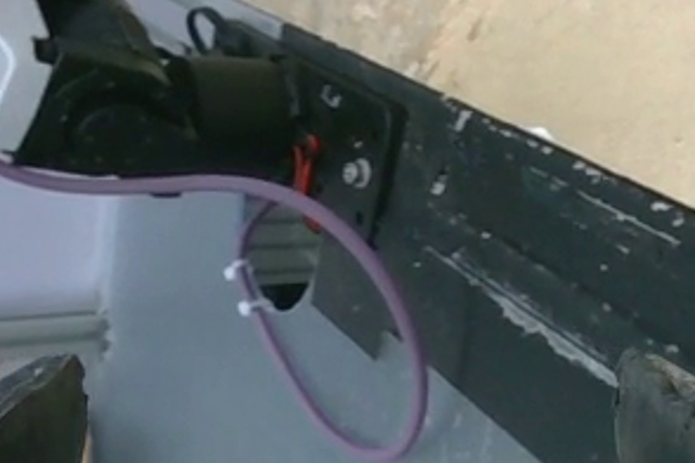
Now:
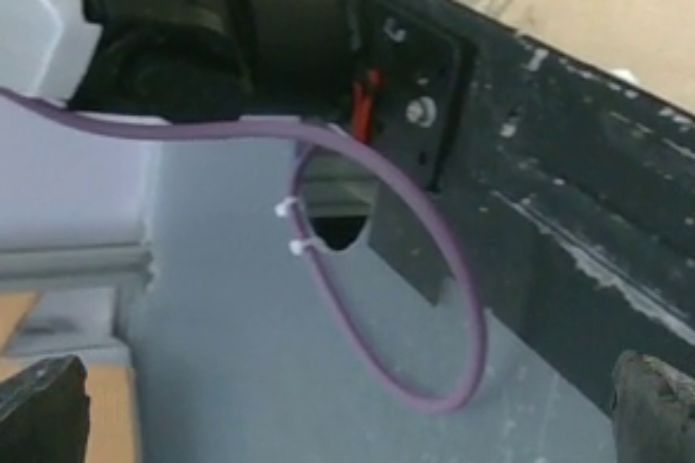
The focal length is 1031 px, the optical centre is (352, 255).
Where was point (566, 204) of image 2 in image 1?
[492, 256]
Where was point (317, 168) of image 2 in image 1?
[263, 236]
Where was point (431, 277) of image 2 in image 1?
[371, 332]
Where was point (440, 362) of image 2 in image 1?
[382, 414]
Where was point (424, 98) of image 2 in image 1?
[359, 159]
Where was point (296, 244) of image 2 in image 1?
[244, 305]
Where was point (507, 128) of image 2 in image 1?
[437, 186]
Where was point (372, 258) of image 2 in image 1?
[316, 316]
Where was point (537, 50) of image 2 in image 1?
[462, 112]
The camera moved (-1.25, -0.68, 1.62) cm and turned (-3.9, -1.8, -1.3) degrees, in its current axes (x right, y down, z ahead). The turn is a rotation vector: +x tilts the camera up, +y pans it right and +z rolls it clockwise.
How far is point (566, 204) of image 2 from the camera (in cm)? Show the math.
Same point in image 1: (492, 256)
Lens distortion: small
With the camera's turn undone = (492, 256) rotated by (3.9, 1.8, 1.3) degrees = (526, 189)
Shift in x = 526 − 566 = -40 px
Pixels from centre = 526 − 352 = 174 px
Depth = (focal length × move right − pixels from centre × move ahead) / shift = (1031 × (-1.25) − 174 × 1.62) / (-40) = (-1288.75 − 281.88) / (-40) = -1570.63 / (-40) = 39.3 cm
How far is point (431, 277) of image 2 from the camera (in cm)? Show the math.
Same point in image 1: (371, 332)
Lens distortion: small
With the camera's turn undone = (371, 332) rotated by (3.9, 1.8, 1.3) degrees = (402, 263)
Shift in x = 402 − 431 = -29 px
Pixels from centre = 402 − 352 = 50 px
Depth = (focal length × move right − pixels from centre × move ahead) / shift = (1031 × (-1.25) − 50 × 1.62) / (-29) = (-1288.75 − 81) / (-29) = -1369.75 / (-29) = 47.2 cm
